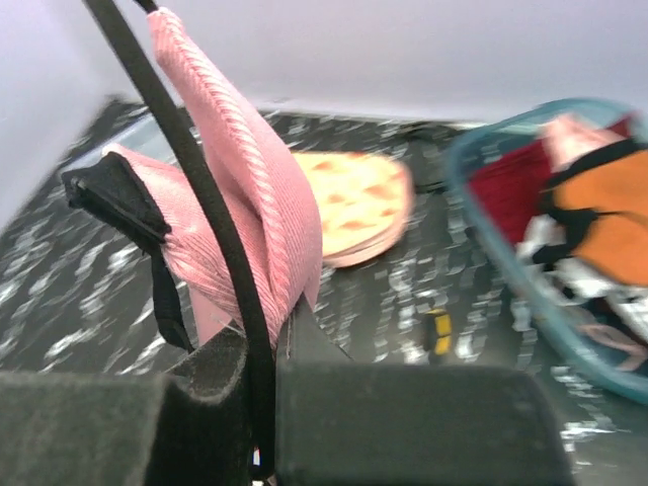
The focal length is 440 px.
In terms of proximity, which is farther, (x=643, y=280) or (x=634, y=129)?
(x=634, y=129)

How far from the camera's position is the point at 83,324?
584 mm

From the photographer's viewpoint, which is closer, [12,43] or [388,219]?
[388,219]

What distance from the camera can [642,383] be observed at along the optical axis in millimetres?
379

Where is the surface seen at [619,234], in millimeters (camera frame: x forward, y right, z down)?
(433, 282, -8)

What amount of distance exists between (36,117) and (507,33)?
790 mm

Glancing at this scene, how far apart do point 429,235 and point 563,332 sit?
210mm

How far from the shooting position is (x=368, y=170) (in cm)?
63.4

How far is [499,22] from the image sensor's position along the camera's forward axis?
58.8 cm

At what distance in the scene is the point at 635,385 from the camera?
0.379 m

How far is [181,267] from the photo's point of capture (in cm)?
10.7

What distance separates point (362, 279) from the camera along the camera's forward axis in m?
0.569

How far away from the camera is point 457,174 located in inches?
21.44

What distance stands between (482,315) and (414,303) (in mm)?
78

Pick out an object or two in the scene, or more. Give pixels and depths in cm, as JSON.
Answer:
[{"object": "bra", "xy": [244, 203], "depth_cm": 12.1}]

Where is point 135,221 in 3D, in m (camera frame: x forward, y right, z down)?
(0.105, -0.046, -0.005)

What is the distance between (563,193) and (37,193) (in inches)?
31.87

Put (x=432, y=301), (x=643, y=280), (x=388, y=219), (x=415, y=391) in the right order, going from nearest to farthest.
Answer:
(x=415, y=391)
(x=643, y=280)
(x=432, y=301)
(x=388, y=219)
